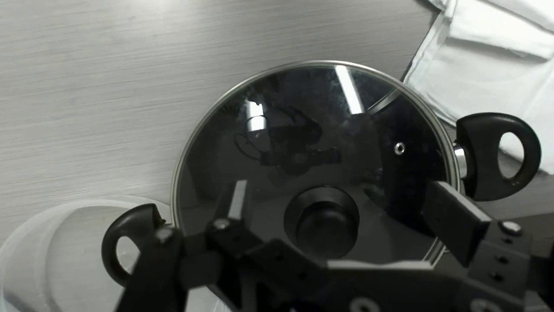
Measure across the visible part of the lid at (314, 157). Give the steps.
Physical size ≈ 22.3 cm
Edge pixels: (193, 134), (458, 185)
Size in the image = √((458 − 193)² + (185 − 134)²) = 270 px
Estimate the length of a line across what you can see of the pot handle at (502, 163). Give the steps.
Physical size ≈ 7.5 cm
Edge pixels: (492, 112), (508, 195)
Size in the image = √((508 − 492)² + (195 − 112)²) = 85 px
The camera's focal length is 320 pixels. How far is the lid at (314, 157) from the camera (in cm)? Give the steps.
Distance = focal length × physical size / size in the image = 320 × 22.3 / 270 = 26.4 cm
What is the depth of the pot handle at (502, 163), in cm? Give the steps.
Distance = focal length × physical size / size in the image = 320 × 7.5 / 85 = 28.2 cm
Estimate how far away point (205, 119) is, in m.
0.255
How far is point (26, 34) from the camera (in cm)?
33.0
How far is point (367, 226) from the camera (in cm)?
27.2
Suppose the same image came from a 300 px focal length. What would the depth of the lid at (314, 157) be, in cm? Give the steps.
Distance = focal length × physical size / size in the image = 300 × 22.3 / 270 = 24.8 cm
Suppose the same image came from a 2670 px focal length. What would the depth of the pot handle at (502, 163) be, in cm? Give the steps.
Distance = focal length × physical size / size in the image = 2670 × 7.5 / 85 = 235.6 cm
